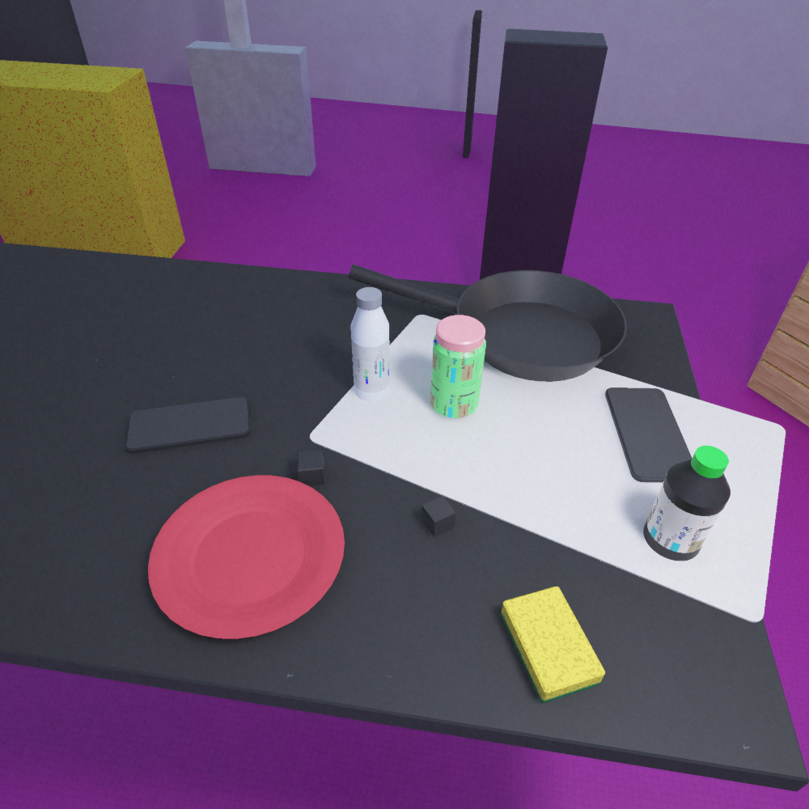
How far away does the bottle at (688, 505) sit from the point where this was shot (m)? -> 0.609 m
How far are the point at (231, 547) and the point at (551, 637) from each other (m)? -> 0.332 m
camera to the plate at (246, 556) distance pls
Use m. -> 0.659 m
